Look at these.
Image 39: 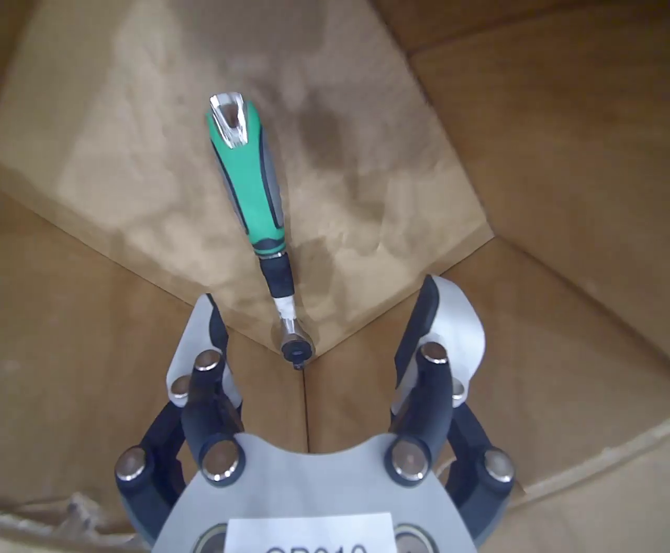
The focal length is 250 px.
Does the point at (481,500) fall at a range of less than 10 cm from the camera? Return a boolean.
True
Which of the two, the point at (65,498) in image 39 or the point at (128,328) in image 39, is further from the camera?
The point at (128,328) in image 39
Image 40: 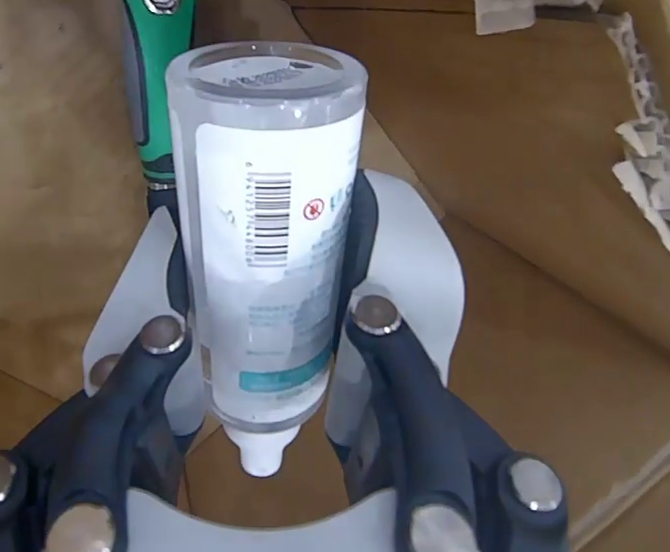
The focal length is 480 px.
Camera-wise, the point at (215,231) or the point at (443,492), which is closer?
The point at (443,492)
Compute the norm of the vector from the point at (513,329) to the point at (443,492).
17.2 cm
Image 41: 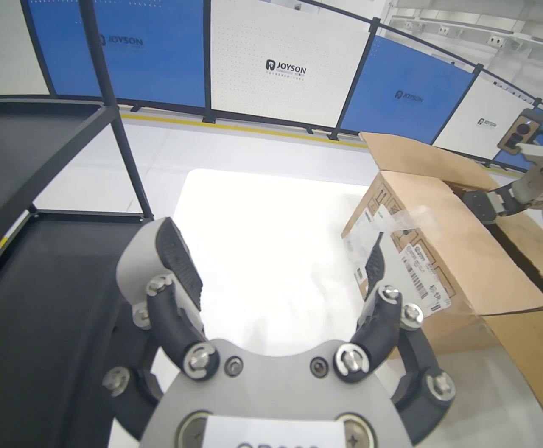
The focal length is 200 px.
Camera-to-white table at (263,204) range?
45.6 cm
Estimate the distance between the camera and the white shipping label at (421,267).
22.6 cm
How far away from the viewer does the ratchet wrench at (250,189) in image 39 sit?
13.6 cm
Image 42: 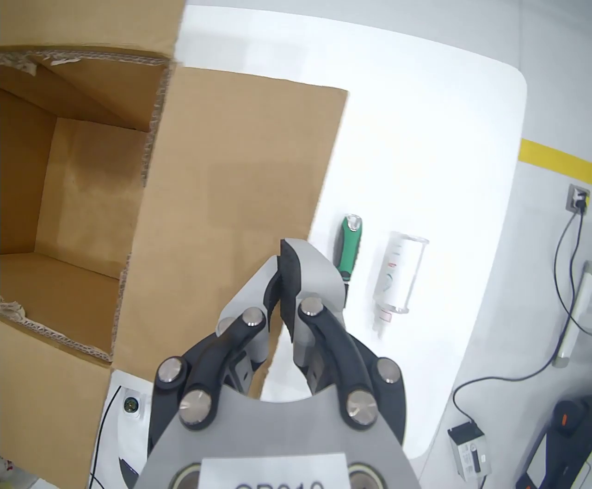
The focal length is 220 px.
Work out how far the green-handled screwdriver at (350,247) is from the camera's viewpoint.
28.2 cm
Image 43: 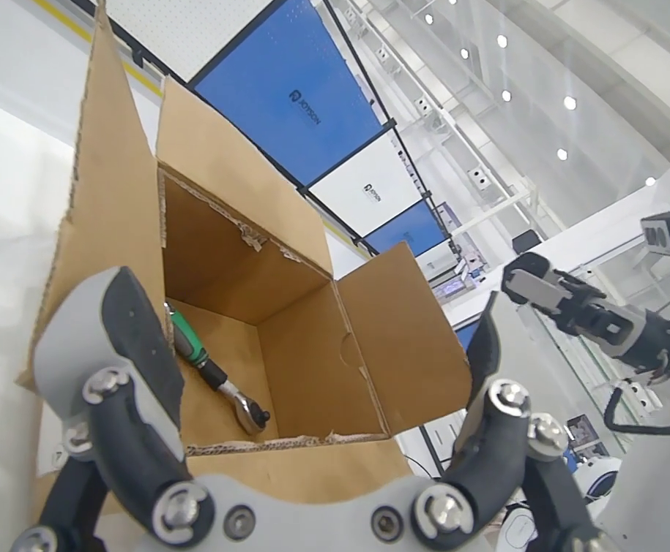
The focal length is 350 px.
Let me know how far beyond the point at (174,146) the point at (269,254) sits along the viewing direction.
11.5 cm
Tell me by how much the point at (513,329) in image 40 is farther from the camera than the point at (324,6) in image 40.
7.1 cm
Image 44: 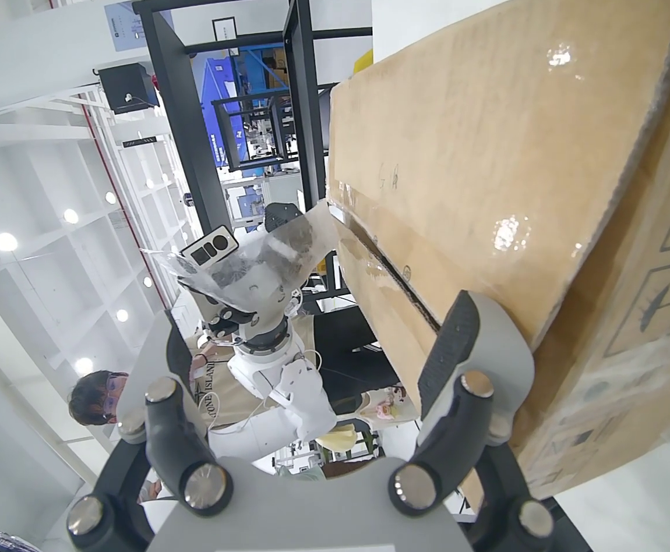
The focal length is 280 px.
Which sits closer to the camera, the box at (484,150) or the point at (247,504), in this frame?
The point at (247,504)
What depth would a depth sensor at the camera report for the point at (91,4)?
250.2 cm
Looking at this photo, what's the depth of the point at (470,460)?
6.2 cm
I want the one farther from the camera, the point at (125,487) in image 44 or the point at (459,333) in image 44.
The point at (459,333) in image 44
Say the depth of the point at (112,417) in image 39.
12.3 cm
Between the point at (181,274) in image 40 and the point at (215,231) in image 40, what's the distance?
2.1 cm
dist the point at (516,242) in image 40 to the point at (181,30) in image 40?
16.6 cm
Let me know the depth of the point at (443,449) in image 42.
84.7 cm
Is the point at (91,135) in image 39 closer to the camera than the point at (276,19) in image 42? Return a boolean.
True
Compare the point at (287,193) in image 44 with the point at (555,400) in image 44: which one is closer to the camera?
The point at (555,400) in image 44
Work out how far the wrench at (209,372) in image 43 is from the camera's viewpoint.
40.4 cm
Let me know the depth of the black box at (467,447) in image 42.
77.8 cm
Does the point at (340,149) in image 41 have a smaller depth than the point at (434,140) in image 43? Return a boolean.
True
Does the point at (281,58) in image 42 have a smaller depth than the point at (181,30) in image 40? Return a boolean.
False
